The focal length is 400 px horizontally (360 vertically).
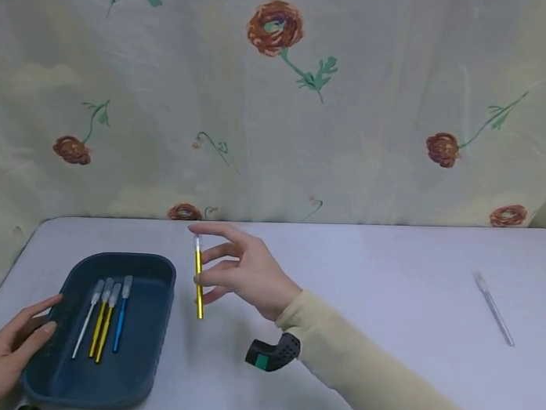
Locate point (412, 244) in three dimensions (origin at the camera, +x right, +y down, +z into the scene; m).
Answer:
(0.249, 0.079, 0.739)

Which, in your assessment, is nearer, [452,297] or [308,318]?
[308,318]

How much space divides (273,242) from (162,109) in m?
0.327

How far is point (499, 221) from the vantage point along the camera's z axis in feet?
2.566

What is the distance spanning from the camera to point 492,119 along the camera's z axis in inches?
23.20

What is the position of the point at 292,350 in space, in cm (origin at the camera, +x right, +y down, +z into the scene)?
(1.8, 16.3, 40.6)

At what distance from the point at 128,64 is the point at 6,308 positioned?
0.455 m

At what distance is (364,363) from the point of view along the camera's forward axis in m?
0.395

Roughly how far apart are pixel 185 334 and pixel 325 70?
465mm

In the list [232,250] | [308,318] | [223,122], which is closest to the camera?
[308,318]

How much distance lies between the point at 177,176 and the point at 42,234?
291 mm

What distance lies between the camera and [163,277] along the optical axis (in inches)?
25.20

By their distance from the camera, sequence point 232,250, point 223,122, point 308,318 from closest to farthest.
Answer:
point 308,318
point 232,250
point 223,122

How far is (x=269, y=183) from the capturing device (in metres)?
0.712

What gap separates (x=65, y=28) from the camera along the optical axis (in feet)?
1.578

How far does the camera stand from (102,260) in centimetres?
62.9

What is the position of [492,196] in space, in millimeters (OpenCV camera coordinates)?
(383, -16, 729)

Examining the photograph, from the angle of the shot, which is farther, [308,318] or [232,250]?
[232,250]

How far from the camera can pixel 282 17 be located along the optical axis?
48.1 cm

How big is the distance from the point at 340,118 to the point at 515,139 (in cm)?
26.2

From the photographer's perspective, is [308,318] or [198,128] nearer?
[308,318]

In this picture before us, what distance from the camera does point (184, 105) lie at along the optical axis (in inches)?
23.04

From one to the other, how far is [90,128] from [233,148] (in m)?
0.230
